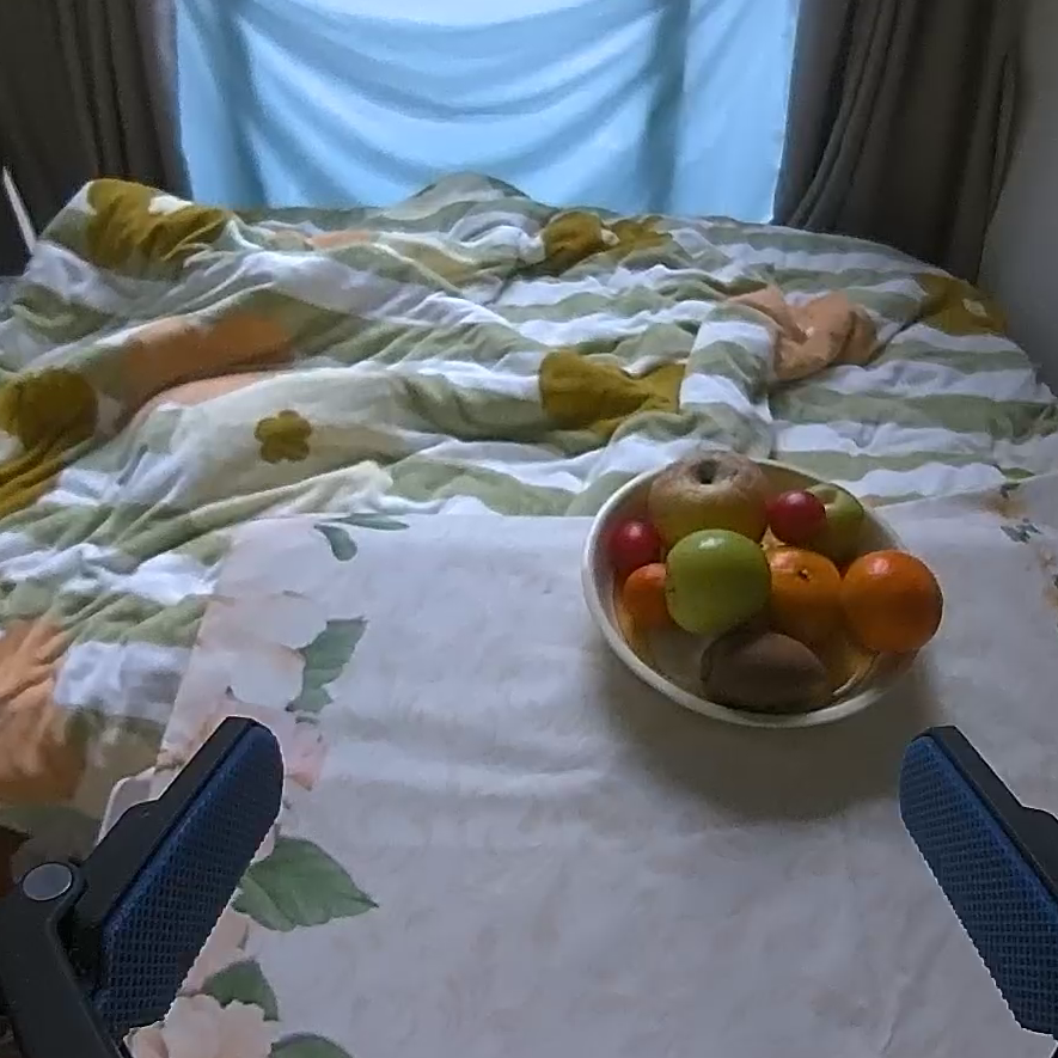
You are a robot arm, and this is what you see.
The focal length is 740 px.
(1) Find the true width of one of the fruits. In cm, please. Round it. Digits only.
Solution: 5
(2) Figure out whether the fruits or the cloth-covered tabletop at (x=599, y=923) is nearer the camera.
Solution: cloth-covered tabletop
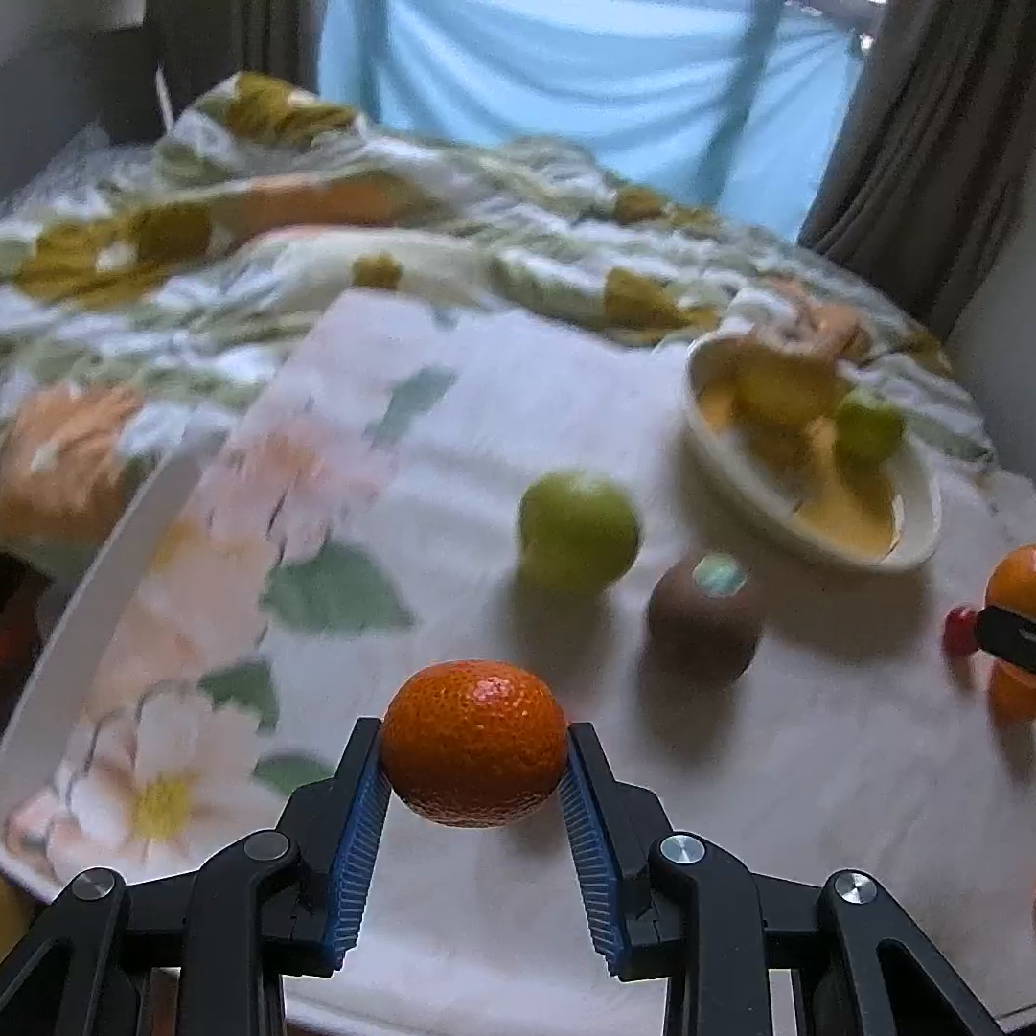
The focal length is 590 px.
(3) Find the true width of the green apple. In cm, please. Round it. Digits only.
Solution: 5
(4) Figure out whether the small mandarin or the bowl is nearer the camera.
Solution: small mandarin
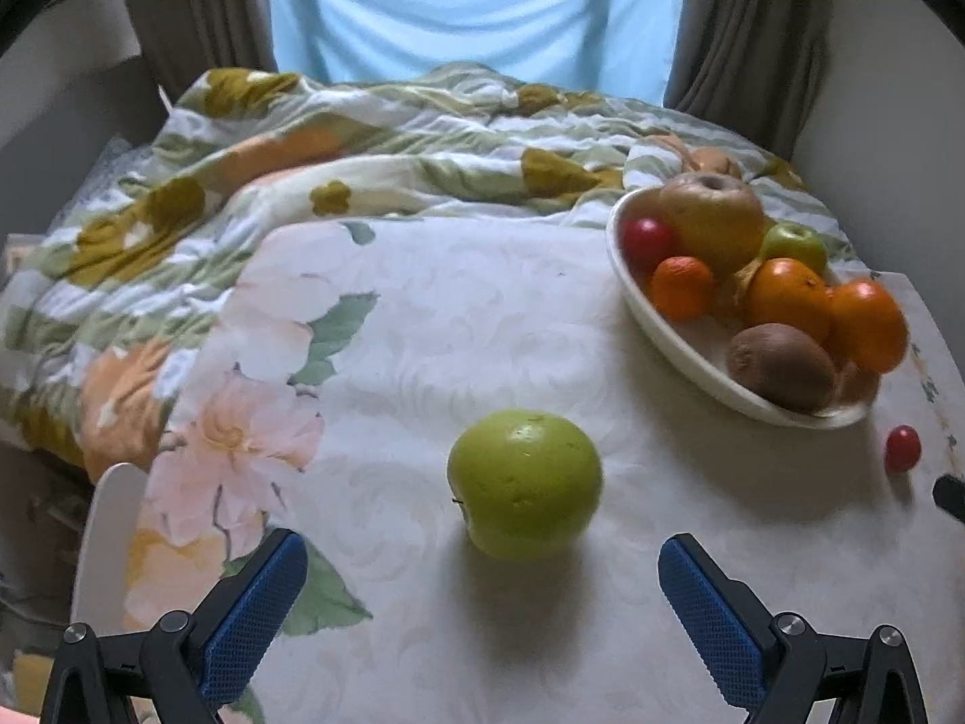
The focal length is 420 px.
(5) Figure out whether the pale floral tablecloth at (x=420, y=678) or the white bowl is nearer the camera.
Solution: pale floral tablecloth
